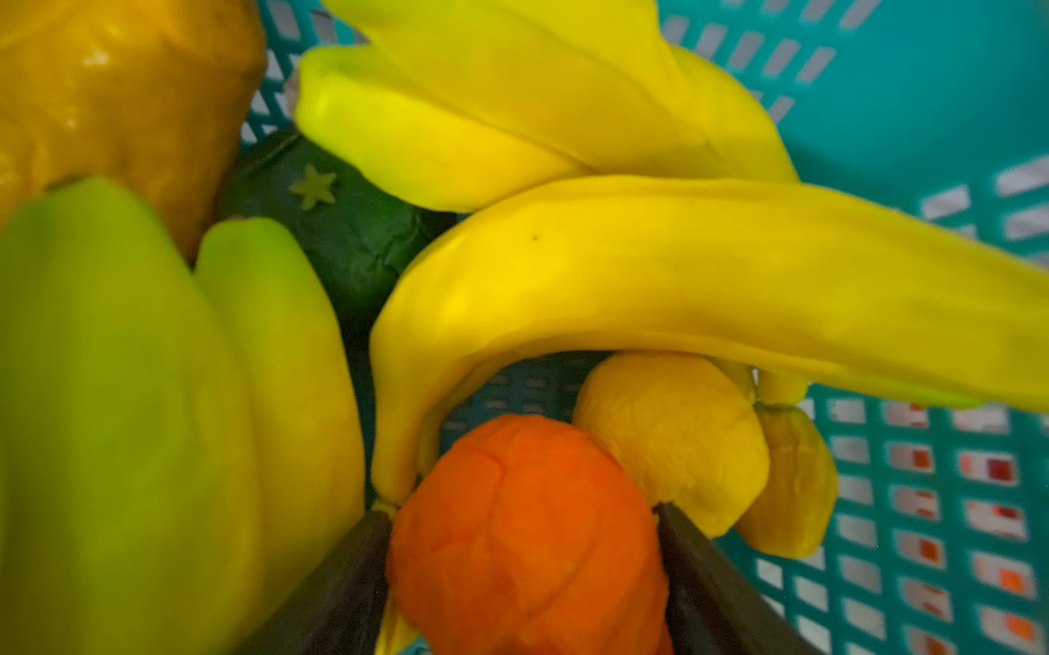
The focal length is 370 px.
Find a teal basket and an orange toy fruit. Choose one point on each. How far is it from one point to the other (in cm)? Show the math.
Teal basket: at (901, 91), depth ≈ 10.1 cm
Orange toy fruit: at (526, 565), depth ≈ 6.5 cm
Offset in the image plane ≈ 14.4 cm
Depth offset = 10.1 - 6.5 = 3.6 cm
Total distance = √(offset in the image plane² + depth offset²) = √(14.4² + 3.6²) = 14.8 cm
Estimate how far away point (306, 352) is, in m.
0.078
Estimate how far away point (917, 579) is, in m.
0.094
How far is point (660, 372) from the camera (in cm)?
10.4
